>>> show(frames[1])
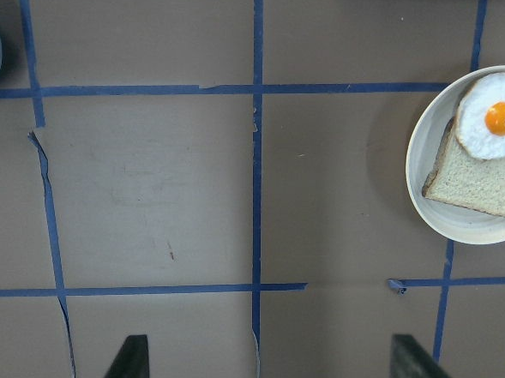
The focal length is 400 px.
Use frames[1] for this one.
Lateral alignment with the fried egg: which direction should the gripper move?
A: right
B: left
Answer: A: right
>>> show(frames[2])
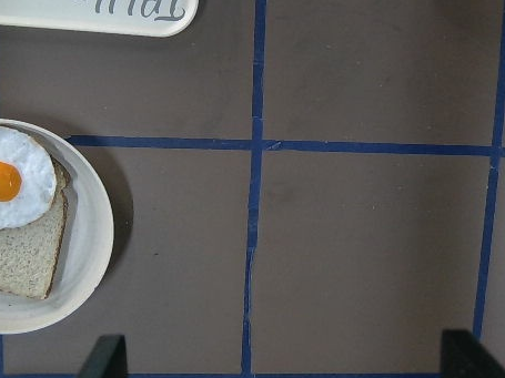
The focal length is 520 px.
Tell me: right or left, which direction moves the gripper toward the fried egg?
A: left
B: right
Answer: A: left
